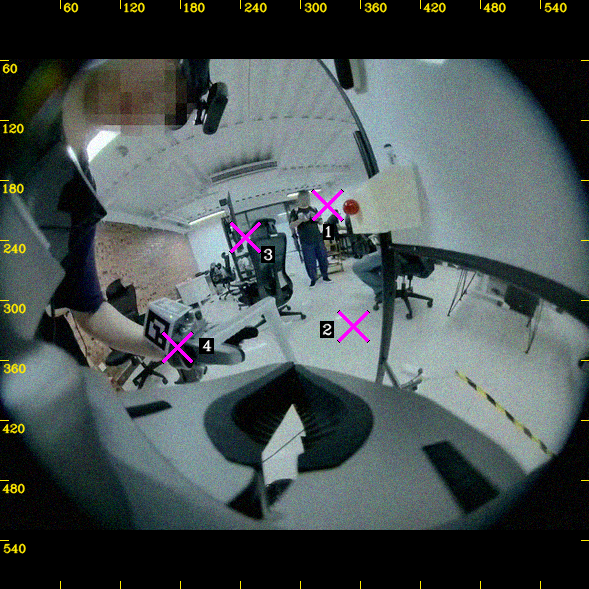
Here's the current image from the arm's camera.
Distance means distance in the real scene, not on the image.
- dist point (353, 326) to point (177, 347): 1.42 m
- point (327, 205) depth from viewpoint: 4.46 m
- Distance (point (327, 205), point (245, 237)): 3.19 m
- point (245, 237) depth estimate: 4.72 m
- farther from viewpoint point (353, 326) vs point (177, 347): point (353, 326)
